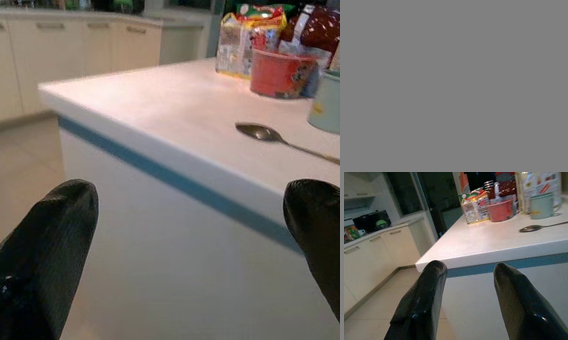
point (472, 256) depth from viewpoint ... 16.3 inches.
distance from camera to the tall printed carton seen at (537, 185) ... 23.2 inches.
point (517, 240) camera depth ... 16.5 inches.
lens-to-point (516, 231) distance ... 18.9 inches.
